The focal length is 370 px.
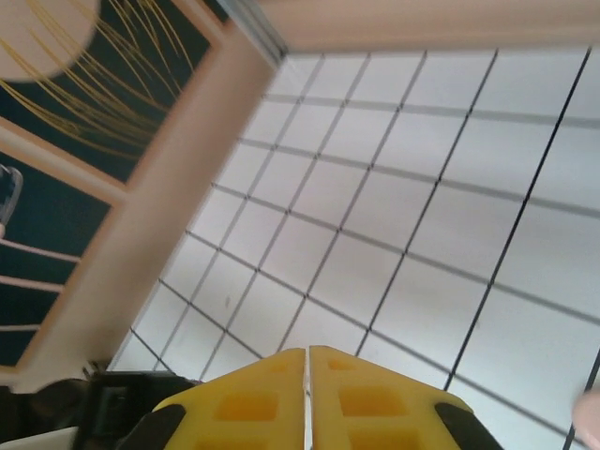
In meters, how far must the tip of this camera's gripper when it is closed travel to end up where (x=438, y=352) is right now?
0.34

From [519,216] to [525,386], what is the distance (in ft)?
0.56

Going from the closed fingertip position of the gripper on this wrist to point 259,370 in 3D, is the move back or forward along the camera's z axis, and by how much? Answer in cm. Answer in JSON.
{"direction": "back", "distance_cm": 1.7}

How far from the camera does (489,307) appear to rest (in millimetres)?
373

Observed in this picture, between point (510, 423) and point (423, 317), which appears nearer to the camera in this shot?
point (510, 423)

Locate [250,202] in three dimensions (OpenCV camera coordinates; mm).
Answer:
(-82, -44, 626)

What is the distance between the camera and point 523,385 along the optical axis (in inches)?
13.13

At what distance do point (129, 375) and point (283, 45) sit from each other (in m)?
0.75

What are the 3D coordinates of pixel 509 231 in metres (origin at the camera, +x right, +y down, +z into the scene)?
(0.223, 0.002, 0.391)

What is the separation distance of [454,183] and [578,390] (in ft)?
0.79

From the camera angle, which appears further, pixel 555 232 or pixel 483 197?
pixel 483 197

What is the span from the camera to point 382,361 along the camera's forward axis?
0.41 meters

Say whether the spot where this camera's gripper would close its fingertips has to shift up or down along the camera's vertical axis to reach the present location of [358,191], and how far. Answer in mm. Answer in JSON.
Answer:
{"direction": "up", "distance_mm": 86}

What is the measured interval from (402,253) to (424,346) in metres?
0.11

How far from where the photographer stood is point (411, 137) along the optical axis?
50.4cm

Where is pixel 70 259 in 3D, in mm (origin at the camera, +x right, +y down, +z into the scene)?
(-386, 51, 619)

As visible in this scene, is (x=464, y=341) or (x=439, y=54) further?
(x=439, y=54)

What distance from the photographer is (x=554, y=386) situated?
0.32 metres

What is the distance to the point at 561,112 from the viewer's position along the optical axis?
411mm

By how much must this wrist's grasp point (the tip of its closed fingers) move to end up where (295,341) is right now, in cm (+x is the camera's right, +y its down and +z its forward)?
(-0.7, 11.1, 38.3)

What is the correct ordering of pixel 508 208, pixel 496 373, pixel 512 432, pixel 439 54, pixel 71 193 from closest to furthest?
pixel 512 432 < pixel 496 373 < pixel 508 208 < pixel 439 54 < pixel 71 193

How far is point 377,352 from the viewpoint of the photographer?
41.6cm

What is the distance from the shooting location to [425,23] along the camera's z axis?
1.789ft

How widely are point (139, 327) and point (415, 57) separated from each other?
641mm

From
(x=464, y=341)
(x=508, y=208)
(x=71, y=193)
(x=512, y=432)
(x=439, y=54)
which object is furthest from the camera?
(x=71, y=193)

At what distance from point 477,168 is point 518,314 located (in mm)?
175

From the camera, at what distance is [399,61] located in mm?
570
